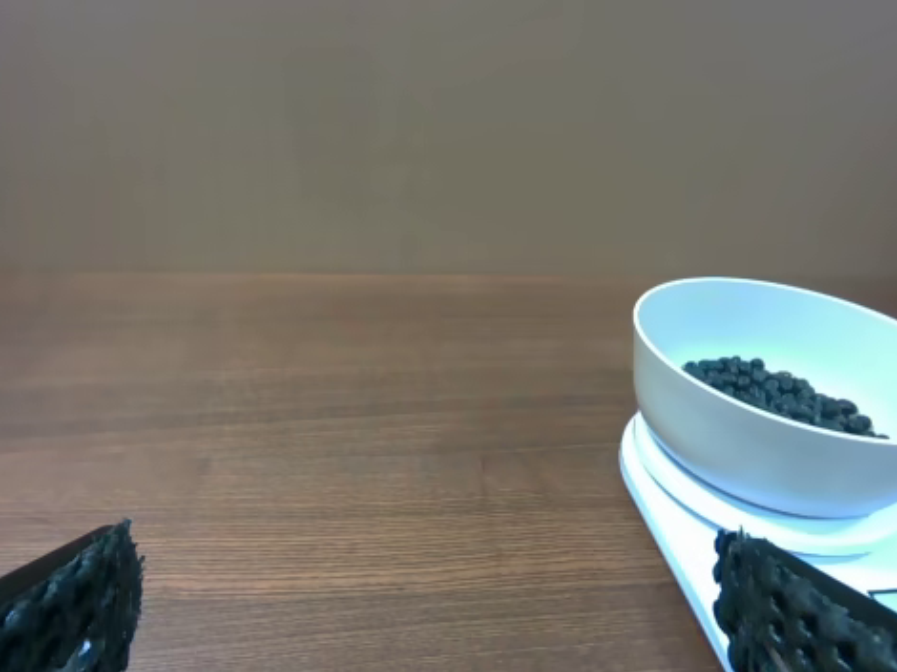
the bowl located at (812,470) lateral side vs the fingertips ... right
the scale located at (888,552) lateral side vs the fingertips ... right
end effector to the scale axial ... 158 mm
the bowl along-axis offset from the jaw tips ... 144 mm
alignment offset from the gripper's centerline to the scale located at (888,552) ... right by 221 mm and down by 154 mm
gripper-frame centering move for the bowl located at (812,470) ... right by 160 mm and down by 93 mm
